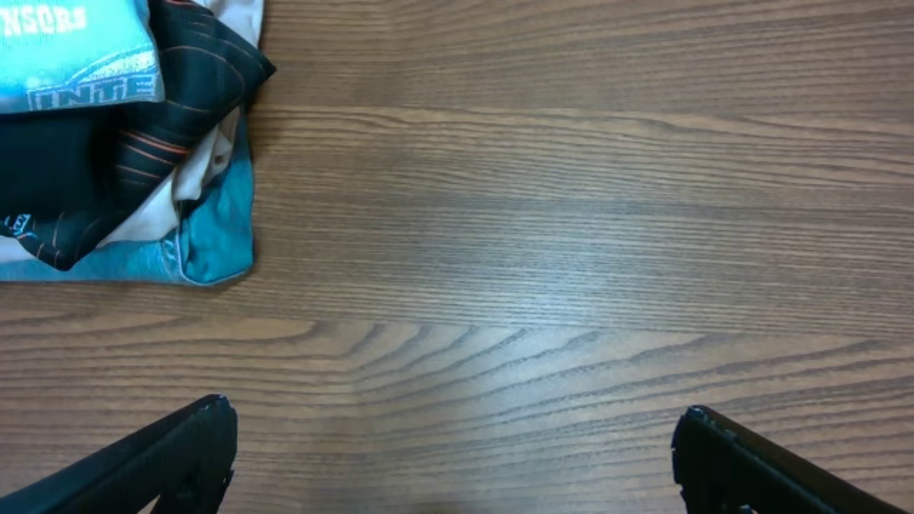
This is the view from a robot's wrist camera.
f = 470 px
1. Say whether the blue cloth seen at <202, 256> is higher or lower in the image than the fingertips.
higher
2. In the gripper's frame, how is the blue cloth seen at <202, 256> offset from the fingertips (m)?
left by 0.158 meters; down by 0.052 meters; forward by 0.186 meters
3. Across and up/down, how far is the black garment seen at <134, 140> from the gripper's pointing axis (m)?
left by 0.166 meters; up by 0.023 meters
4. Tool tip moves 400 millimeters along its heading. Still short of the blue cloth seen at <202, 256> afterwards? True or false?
false
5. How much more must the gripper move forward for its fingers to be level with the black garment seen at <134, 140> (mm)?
168 millimeters
